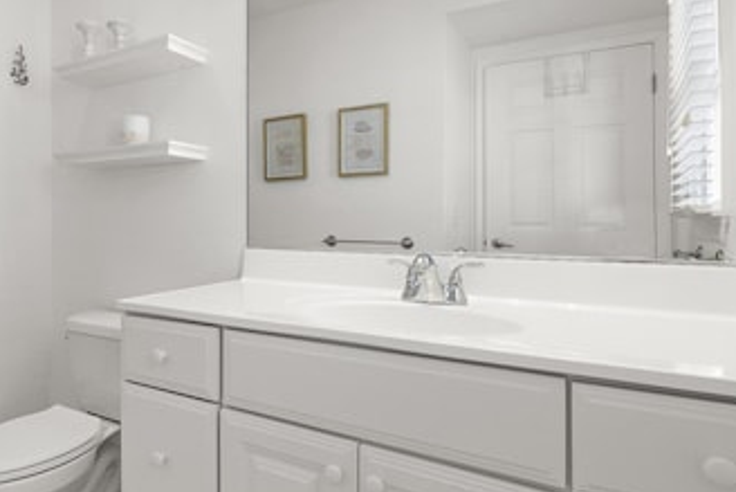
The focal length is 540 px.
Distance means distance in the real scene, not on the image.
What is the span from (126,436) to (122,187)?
43.2 inches

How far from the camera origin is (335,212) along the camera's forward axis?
1.63 metres

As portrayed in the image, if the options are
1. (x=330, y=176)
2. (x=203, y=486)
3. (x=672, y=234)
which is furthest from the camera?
(x=330, y=176)

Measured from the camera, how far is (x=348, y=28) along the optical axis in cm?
157

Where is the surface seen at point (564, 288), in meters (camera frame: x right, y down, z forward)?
(0.42, 0.10, 1.41)

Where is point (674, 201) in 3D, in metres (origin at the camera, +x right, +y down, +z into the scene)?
(0.61, -0.10, 1.34)

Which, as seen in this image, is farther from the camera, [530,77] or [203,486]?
[530,77]

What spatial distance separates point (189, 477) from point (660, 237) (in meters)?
1.14

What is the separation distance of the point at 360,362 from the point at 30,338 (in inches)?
70.2

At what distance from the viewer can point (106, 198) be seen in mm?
1976

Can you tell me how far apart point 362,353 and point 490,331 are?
0.42 m

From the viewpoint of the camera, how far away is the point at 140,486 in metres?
1.17

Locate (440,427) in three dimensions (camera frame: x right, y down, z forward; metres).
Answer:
(0.10, 0.29, 0.92)

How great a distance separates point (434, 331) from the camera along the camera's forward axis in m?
1.39

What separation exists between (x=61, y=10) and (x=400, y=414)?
2.18 metres

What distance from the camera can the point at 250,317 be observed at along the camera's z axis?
105 cm

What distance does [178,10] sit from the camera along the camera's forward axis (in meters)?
1.81

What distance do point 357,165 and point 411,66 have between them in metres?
0.30

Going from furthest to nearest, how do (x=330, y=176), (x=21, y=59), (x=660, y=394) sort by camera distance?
1. (x=21, y=59)
2. (x=330, y=176)
3. (x=660, y=394)

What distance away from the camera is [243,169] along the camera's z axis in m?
1.73

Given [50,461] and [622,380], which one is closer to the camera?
[622,380]

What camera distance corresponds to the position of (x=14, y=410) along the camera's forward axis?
6.42ft

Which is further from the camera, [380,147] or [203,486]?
[380,147]
